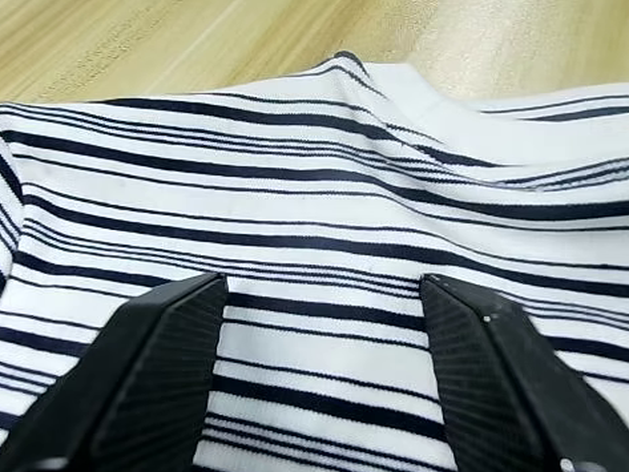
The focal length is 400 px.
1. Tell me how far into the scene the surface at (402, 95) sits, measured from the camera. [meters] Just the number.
0.137
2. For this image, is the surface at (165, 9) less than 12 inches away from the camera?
Yes.
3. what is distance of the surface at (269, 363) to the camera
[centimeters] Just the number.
9.6
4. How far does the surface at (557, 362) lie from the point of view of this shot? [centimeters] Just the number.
5.8
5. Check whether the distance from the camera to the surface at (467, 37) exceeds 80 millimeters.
Yes.
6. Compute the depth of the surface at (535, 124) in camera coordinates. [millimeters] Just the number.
119
